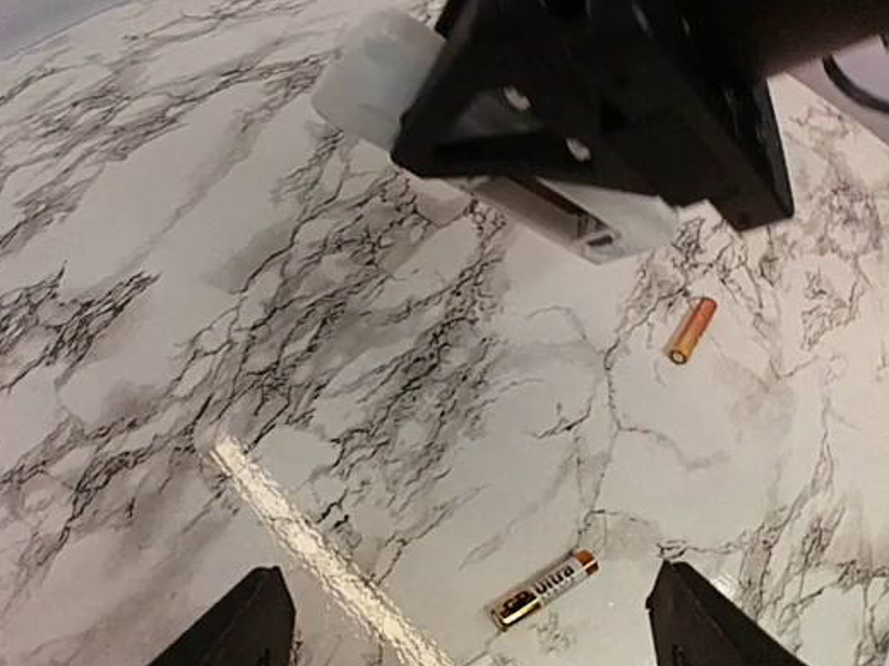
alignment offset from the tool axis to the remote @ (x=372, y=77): Left by 2.8 cm, up by 8.1 cm.
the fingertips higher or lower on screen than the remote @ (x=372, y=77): Lower.
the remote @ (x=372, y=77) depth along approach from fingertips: 10.2 cm.
